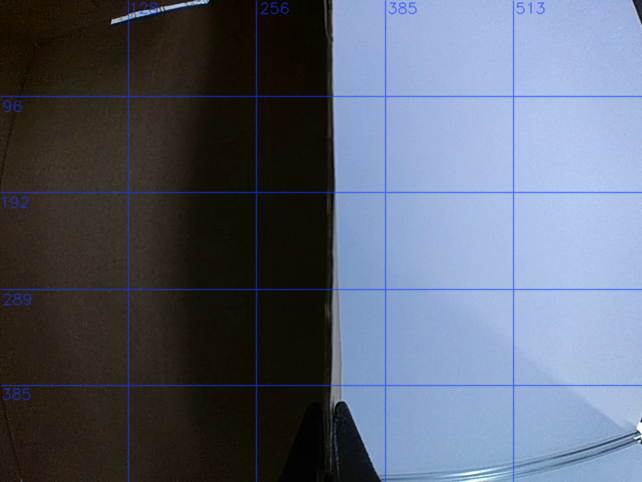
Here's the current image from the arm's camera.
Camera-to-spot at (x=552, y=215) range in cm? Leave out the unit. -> 56.8
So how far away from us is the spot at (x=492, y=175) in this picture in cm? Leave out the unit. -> 58.2
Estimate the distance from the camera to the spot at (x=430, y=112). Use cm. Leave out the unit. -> 59.0
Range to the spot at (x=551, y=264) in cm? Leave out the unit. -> 57.4
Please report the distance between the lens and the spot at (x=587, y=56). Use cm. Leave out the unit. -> 52.0
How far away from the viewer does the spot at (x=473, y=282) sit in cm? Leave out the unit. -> 60.2
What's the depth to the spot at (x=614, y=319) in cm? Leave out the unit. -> 55.4
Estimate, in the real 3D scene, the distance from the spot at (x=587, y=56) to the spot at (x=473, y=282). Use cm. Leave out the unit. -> 57.2
